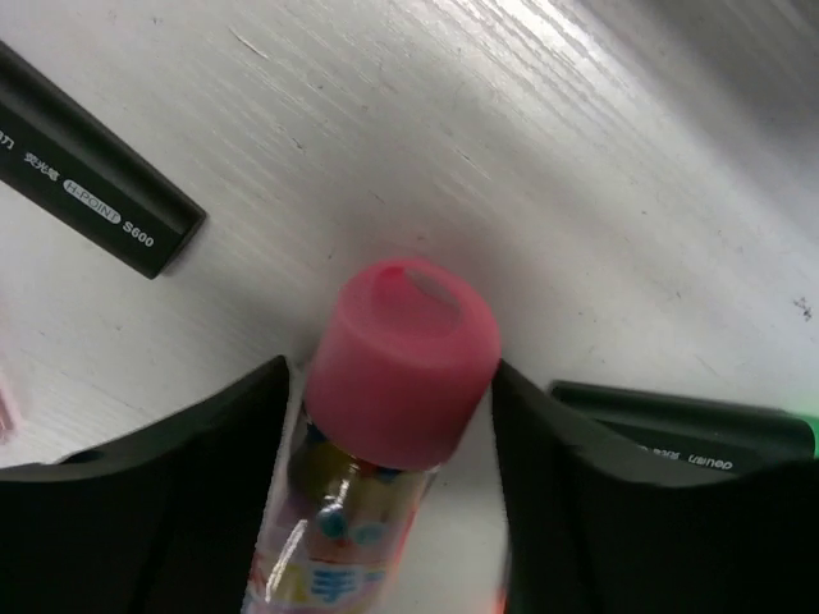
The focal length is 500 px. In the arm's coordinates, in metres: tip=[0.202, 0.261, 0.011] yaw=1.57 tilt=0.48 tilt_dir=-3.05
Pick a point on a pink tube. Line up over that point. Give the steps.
Pink tube: pixel (403, 358)
Where the gripper would land: (388, 370)
Offset right in the image ≈ 0.006 m
Offset up in the image ≈ 0.021 m
Image right, in the arm's axes = (cos(yaw), sin(yaw)) = (cos(1.57), sin(1.57)) = (0.001, 1.000)
Image up, in the arm's axes = (-sin(yaw), cos(yaw)) = (-1.000, 0.001)
Move = offset right · image right + offset up · image up = 0.006 · (0.001, 1.000) + 0.021 · (-1.000, 0.001) = (-0.021, 0.006) m
New position = tip + move = (0.202, 0.261) + (-0.021, 0.006) = (0.181, 0.267) m
Distance to move = √((-0.021)² + 0.006²) = 0.022 m
Lined up before the move (within 0.02 m)? 0.022 ≥ 0.02, so no
